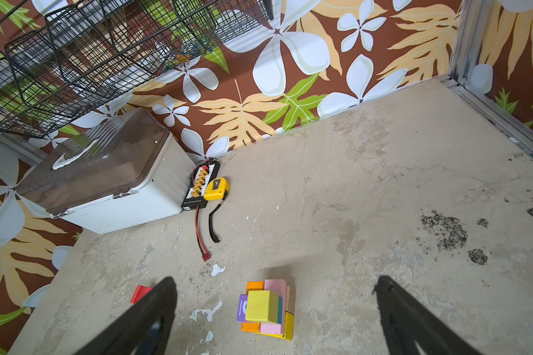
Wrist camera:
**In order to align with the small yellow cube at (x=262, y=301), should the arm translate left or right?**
Left

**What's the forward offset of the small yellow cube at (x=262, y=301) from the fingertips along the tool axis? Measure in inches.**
3.7 inches

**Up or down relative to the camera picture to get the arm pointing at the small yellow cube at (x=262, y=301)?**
Down

